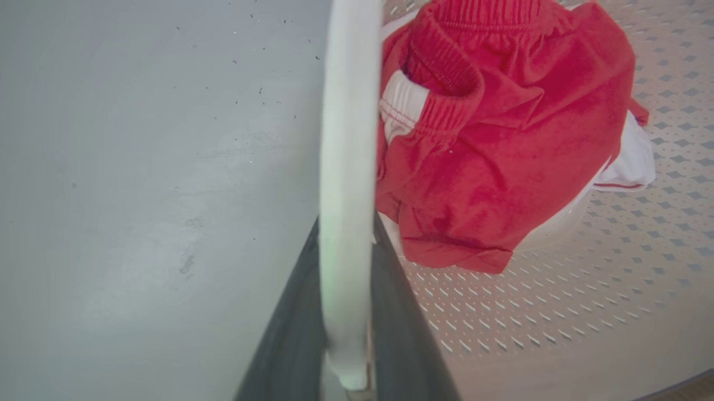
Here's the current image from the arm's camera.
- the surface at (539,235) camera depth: 279 mm.
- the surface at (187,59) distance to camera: 211 mm.
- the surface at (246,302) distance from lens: 261 mm.
